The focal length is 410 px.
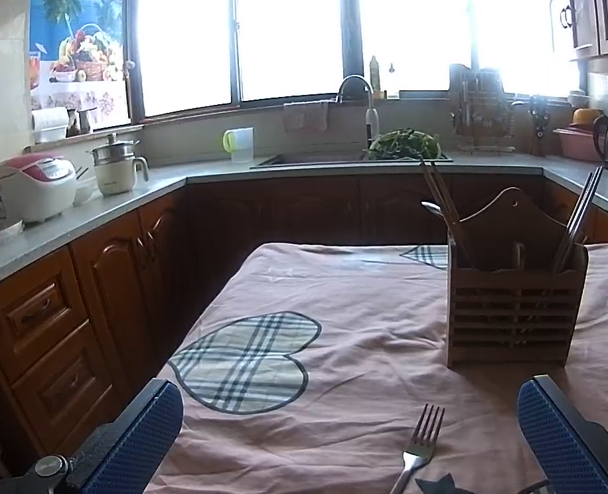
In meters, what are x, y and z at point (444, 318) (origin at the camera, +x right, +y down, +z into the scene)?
(0.179, 0.091, 0.499)

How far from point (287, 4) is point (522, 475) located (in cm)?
235.3

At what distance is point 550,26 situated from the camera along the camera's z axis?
155.2cm

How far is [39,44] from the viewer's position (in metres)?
1.459

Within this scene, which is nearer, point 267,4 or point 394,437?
point 394,437

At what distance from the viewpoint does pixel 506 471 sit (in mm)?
259

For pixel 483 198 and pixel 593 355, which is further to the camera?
pixel 483 198

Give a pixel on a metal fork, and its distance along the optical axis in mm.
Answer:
(396, 491), 264 mm

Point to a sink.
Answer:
(326, 159)

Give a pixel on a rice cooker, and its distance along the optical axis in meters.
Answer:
[31,188], 1.029 meters

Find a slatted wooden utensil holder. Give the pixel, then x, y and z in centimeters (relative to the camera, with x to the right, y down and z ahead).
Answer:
(514, 305), at (21.0, 5.8, 37.1)

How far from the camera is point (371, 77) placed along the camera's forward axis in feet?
6.140

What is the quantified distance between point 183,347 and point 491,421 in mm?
377

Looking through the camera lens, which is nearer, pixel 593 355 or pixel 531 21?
pixel 593 355

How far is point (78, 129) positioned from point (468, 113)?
180.2 cm

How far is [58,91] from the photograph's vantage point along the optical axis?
64.95 inches

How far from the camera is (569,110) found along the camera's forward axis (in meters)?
1.649

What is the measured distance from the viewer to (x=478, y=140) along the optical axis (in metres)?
1.689

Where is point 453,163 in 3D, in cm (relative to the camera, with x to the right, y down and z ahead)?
(54.7, -31.3, 142.6)

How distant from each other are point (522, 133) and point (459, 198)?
1.905 ft

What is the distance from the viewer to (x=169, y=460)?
311 mm
